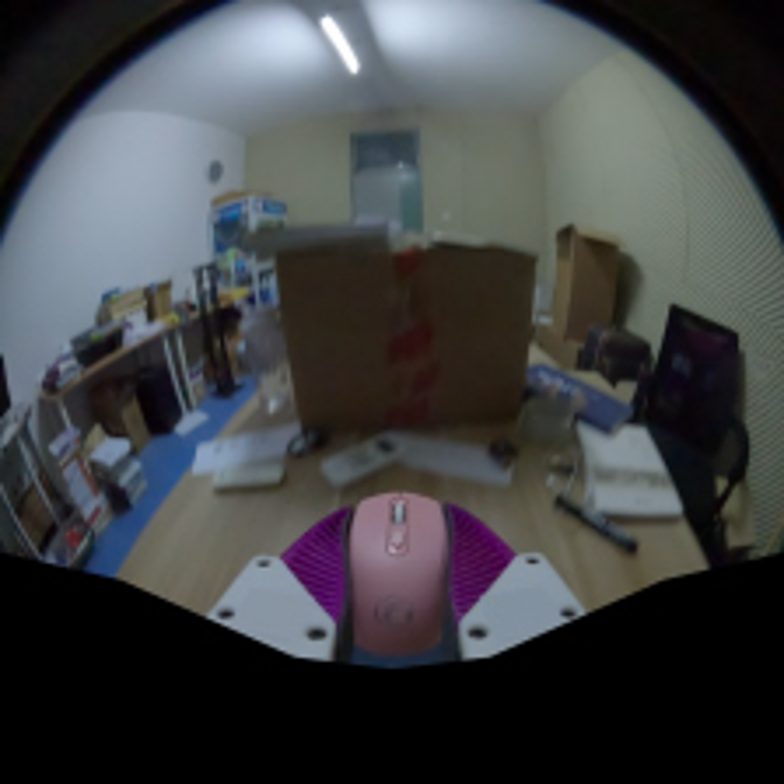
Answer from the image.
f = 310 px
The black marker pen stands 17 mm high.
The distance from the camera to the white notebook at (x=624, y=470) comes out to 368 mm.
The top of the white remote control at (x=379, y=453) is 18 mm above the work surface.
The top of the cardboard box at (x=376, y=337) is 306 mm above the work surface.
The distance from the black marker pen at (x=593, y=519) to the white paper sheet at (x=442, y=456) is 253 mm.
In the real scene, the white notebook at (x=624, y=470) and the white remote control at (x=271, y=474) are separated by 554 mm, point to point.
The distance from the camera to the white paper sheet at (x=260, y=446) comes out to 509 mm.
